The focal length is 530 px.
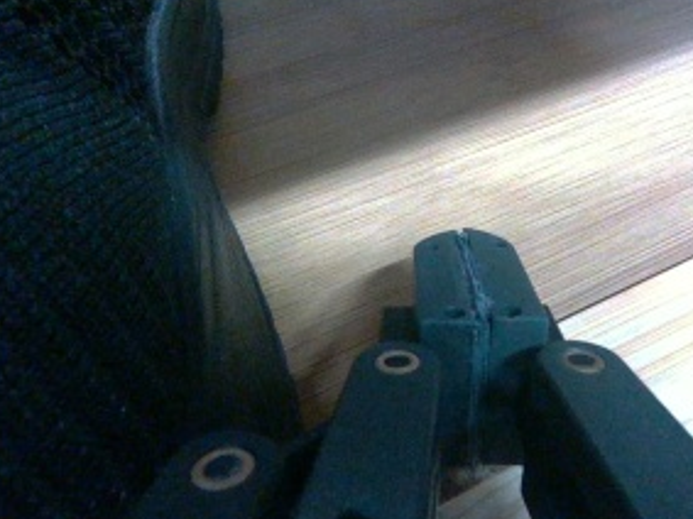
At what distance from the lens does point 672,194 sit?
0.123 m

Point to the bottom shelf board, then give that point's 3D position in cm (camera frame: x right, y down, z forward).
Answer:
(576, 126), at (6.2, -3.6, 13.6)

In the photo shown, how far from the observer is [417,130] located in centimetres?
14.0

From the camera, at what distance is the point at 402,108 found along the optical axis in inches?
5.70

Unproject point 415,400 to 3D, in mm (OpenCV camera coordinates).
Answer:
(8, 17, 63)

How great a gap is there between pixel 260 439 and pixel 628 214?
103 mm

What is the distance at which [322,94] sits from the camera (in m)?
0.150

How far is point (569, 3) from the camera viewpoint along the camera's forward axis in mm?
161

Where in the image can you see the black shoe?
(35, 263)

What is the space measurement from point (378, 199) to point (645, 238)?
6.4 cm

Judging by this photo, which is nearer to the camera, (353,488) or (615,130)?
(353,488)

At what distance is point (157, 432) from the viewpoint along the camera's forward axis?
79mm

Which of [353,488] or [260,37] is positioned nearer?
[353,488]

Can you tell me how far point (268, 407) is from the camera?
0.088 metres

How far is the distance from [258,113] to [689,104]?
0.390ft

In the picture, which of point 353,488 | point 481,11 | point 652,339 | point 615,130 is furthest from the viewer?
point 481,11

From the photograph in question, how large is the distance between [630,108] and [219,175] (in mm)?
111

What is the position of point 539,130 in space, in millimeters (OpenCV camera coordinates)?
(52, -34, 136)

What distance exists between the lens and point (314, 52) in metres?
0.160
